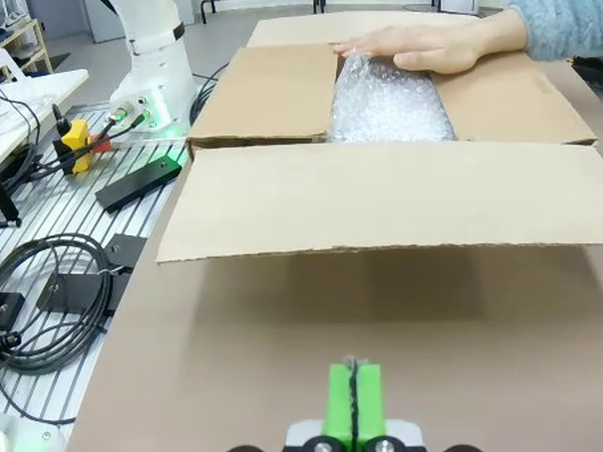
In camera coordinates, pixel [53, 173] has a depth of 80.7cm.
In camera coordinates, pixel [553, 97] has a depth of 41.8cm.
In camera coordinates, pixel [257, 418] has a depth of 31.0cm.
In camera coordinates, pixel [64, 51] has a depth of 402.4cm.
